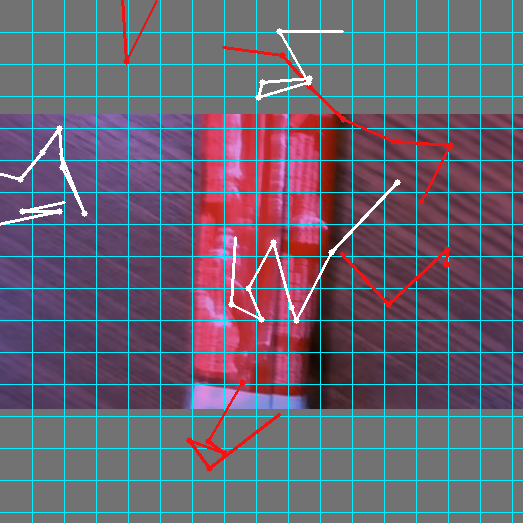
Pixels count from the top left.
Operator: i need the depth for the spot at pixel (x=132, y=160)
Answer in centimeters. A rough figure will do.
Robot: 11cm.
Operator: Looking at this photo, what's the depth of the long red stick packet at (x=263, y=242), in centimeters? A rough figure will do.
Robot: 10cm.
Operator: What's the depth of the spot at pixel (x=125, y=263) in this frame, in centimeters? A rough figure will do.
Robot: 11cm.
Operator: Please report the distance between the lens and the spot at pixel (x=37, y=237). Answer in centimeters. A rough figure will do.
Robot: 11cm.
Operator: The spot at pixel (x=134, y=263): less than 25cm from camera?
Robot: Yes.
